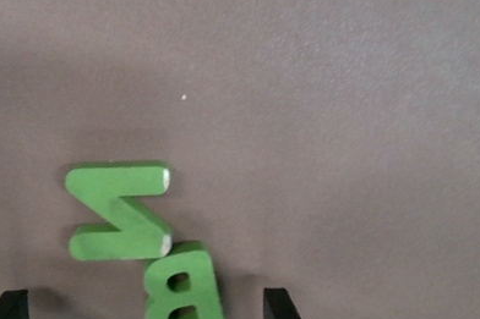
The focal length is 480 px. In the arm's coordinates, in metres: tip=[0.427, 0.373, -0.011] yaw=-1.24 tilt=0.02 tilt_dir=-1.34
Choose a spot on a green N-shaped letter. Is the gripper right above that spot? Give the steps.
Green N-shaped letter: at (134, 234)
Going straight down, the gripper lands at: (145, 303)
Gap right in the image ≈ -0.003 m
Gap up in the image ≈ 0.029 m
Image right, in the arm's axes = (cos(yaw), sin(yaw)) = (cos(-1.24), sin(-1.24)) = (0.325, -0.946)
Image up, in the arm's axes = (-sin(yaw), cos(yaw)) = (0.946, 0.325)
Move = gap right × image right + gap up × image up = -0.003 × (0.325, -0.946) + 0.029 × (0.946, 0.325) = (0.026, 0.012) m
Target = tip + move = (0.427, 0.373) + (0.026, 0.012) = (0.453, 0.385) m
Distance to move = √(0.026² + 0.012²) = 0.029 m
Lined up (within 0.02 m)? 0.029 ≥ 0.02, so no
